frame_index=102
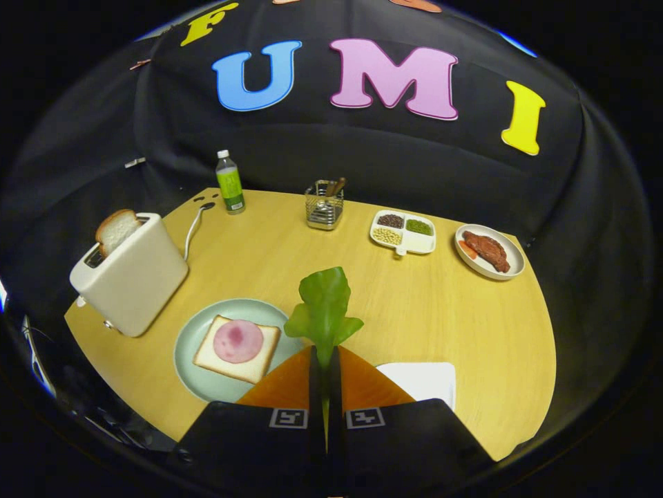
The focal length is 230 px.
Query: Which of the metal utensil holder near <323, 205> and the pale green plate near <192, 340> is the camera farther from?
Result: metal utensil holder
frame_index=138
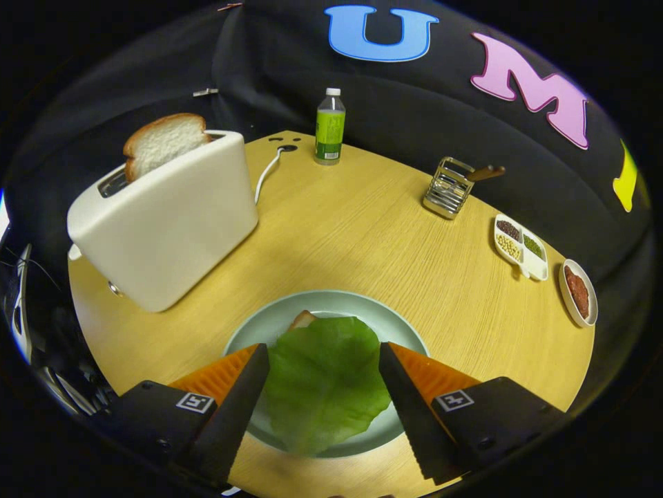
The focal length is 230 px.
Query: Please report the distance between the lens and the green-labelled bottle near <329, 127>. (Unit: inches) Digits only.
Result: 16.5
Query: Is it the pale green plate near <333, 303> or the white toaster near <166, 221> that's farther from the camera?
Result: pale green plate
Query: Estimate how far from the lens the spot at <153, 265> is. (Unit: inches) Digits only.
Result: 6.8
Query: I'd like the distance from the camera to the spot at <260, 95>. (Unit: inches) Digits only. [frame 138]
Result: 25.0
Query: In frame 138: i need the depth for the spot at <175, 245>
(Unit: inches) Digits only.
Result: 7.5
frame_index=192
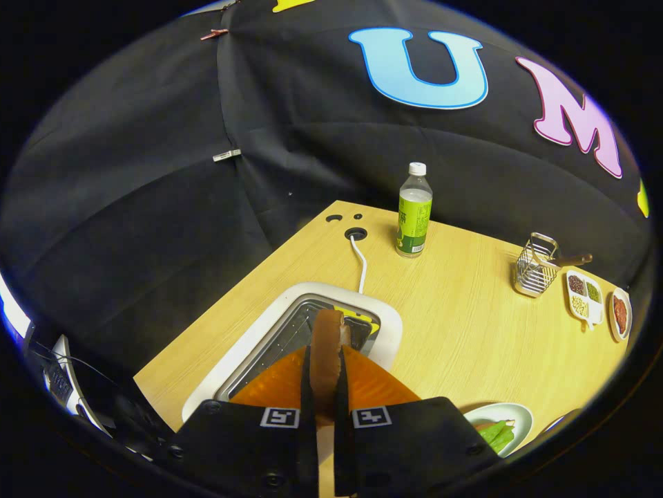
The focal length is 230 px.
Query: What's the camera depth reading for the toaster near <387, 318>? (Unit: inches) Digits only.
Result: 6.1
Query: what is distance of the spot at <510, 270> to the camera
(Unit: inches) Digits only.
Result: 15.2
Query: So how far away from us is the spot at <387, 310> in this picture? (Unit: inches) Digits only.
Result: 6.3
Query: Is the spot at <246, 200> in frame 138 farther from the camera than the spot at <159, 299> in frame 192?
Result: No
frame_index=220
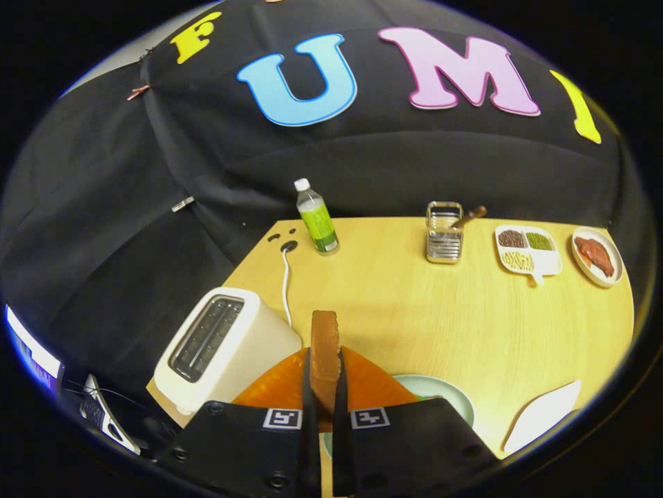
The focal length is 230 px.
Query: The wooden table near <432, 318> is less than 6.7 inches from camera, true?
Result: No
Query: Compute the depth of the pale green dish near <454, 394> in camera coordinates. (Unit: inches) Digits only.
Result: 8.0
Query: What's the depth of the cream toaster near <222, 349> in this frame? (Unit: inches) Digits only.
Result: 7.8
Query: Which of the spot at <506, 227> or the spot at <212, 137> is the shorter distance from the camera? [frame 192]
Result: spot at <506, 227>
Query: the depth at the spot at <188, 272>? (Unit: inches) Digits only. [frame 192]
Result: 26.5
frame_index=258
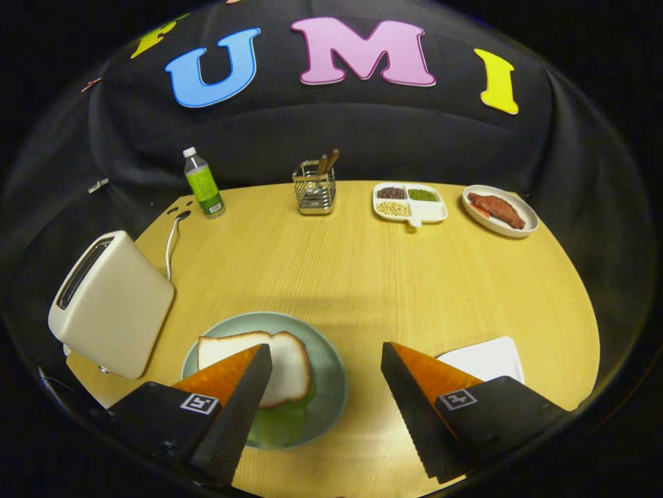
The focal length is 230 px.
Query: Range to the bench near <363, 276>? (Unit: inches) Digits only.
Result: 13.8
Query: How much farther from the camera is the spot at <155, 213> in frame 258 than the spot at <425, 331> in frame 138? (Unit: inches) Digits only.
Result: 21.8
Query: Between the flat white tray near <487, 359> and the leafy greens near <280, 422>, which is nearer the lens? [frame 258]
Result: leafy greens
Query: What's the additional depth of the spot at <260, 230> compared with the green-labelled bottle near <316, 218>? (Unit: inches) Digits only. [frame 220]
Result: 16.9
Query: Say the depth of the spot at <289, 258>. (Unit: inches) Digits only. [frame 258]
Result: 15.6
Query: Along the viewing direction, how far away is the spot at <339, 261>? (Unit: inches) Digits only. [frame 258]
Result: 15.0
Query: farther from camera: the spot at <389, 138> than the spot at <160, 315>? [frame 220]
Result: No
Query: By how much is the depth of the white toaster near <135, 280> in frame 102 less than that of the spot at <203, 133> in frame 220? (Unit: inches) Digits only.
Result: 14.7
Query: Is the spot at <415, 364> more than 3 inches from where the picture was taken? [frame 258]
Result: Yes
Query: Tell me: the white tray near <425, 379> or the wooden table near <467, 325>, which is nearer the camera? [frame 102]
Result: white tray
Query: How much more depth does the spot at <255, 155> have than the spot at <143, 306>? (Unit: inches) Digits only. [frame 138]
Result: 14.0
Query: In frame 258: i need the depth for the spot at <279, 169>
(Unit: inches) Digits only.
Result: 25.6
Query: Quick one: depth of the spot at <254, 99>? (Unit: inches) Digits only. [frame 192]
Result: 22.6
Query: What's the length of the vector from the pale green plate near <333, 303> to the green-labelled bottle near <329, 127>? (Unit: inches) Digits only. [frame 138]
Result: 16.1
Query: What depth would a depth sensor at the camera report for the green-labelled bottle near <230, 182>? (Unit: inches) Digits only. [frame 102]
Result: 22.4
